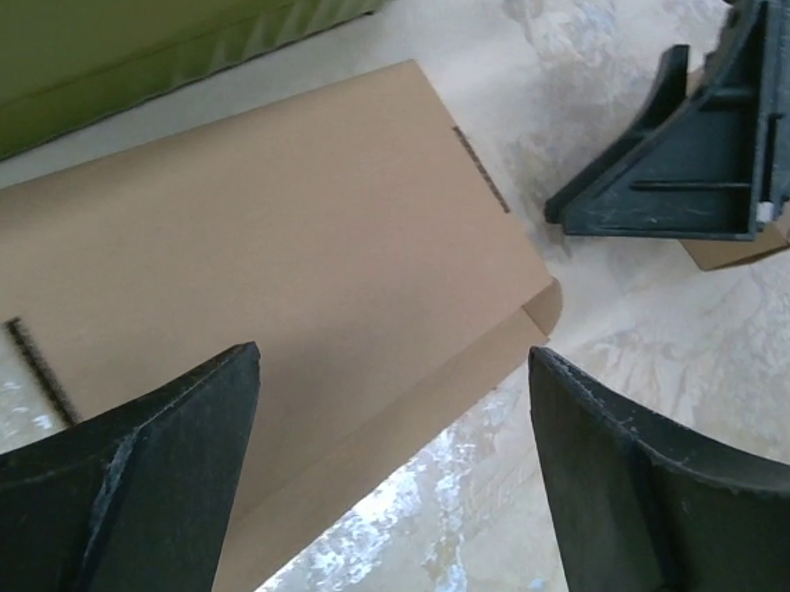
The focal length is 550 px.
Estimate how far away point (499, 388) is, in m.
0.28
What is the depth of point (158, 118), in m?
0.23
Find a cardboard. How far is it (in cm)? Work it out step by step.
Pixel: (327, 226)
Opposite edges: (164, 139), (411, 454)
Apparent size = √((411 − 164)² + (454 − 139)²) = 400 px
True size ≈ 16.6 cm
Depth = focal length × true size / apparent size = 550 × 16.6 / 400 = 22.8 cm
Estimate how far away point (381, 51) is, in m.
0.30
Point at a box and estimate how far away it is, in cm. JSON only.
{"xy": [713, 256], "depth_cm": 37.2}
